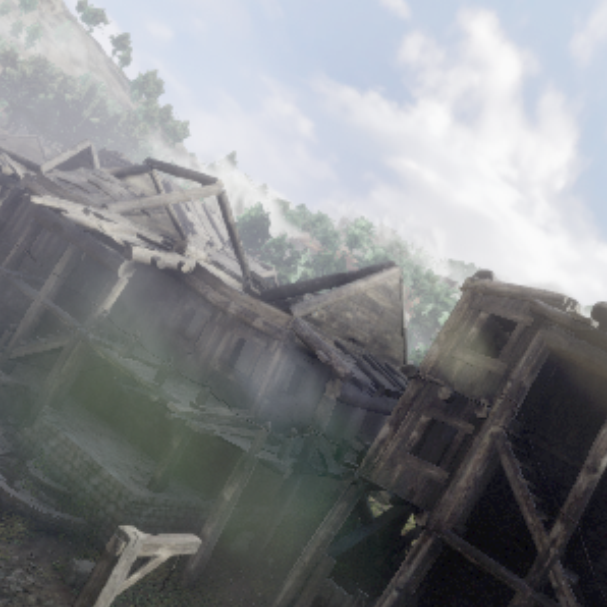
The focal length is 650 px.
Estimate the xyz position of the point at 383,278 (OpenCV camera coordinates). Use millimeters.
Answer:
(2761, -758, 21626)

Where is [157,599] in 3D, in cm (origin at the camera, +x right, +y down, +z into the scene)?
(-316, 661, 1435)

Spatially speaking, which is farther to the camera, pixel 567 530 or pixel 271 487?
pixel 271 487

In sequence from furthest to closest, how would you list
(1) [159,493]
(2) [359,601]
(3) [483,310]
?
1. (1) [159,493]
2. (3) [483,310]
3. (2) [359,601]

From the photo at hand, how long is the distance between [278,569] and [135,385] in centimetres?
633

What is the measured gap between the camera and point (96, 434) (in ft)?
62.9

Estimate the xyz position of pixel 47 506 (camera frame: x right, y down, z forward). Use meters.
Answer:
(-6.09, 5.00, 16.27)

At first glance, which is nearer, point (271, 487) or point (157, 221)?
point (271, 487)

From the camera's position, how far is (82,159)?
4158cm

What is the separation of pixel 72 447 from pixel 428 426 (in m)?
9.10

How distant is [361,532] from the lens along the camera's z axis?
16.4 metres

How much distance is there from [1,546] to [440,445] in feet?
37.1

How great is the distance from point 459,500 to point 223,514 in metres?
5.55

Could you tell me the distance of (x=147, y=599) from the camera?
14308 millimetres

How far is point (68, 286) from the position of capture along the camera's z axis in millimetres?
24055

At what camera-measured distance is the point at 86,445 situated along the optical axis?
17.8 meters

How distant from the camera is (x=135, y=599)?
561 inches

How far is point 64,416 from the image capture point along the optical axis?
19435 mm

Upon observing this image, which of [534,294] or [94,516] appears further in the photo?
[94,516]

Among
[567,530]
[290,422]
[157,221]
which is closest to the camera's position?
[567,530]

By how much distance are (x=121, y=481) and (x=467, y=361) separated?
28.8ft

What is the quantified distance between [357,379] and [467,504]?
5.59 meters

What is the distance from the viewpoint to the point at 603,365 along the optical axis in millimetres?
13218
